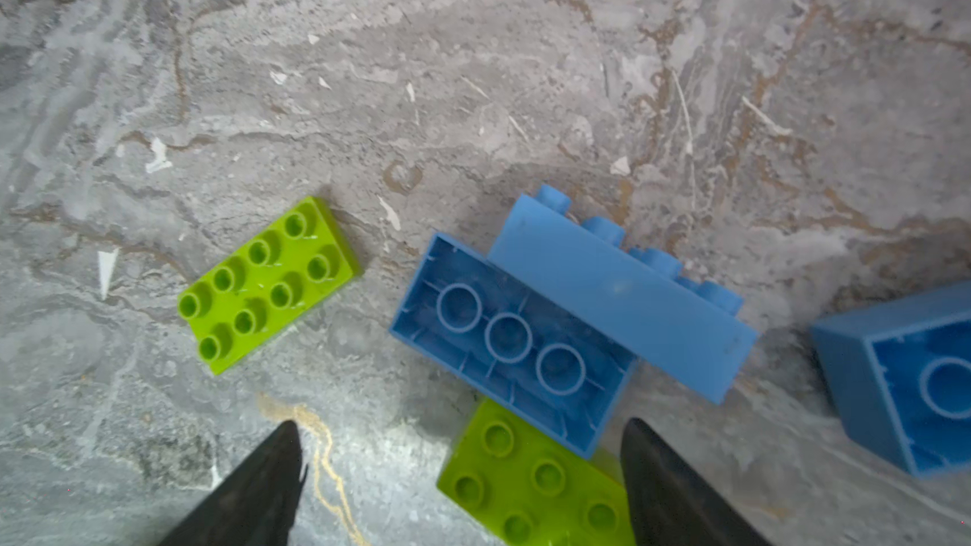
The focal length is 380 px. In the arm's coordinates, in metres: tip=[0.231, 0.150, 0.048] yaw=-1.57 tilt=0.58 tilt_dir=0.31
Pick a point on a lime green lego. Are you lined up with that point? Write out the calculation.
Lime green lego: at (295, 262)
Where the gripper would land: (479, 412)
Error right in the image ≈ -0.069 m
Error up in the image ≈ 0.041 m
Image right, in the arm's axes = (cos(yaw), sin(yaw)) = (cos(-1.57), sin(-1.57)) = (0.001, -1.000)
Image up, in the arm's axes = (-sin(yaw), cos(yaw)) = (1.000, 0.001)
Move = error right × image right + error up × image up = -0.069 × (0.001, -1.000) + 0.041 × (1.000, 0.001) = (0.041, 0.069) m
Goal = tip + move = (0.231, 0.150) + (0.041, 0.069) = (0.272, 0.219) m
Length of the move = √(0.041² + 0.069²) = 0.080 m
Lined up (within 0.02 m)? 0.080 ≥ 0.02, so no
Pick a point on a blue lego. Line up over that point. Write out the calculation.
Blue lego: at (473, 319)
Where the gripper would land: (479, 412)
Error right in the image ≈ -0.001 m
Error up in the image ≈ 0.027 m
Image right, in the arm's axes = (cos(yaw), sin(yaw)) = (cos(-1.57), sin(-1.57)) = (0.001, -1.000)
Image up, in the arm's axes = (-sin(yaw), cos(yaw)) = (1.000, 0.001)
Move = error right × image right + error up × image up = -0.001 × (0.001, -1.000) + 0.027 × (1.000, 0.001) = (0.027, 0.001) m
Goal = tip + move = (0.231, 0.150) + (0.027, 0.001) = (0.258, 0.151) m
Length of the move = √(0.027² + 0.001²) = 0.027 m
Lined up before moving (within 0.02 m)? 0.027 ≥ 0.02, so no
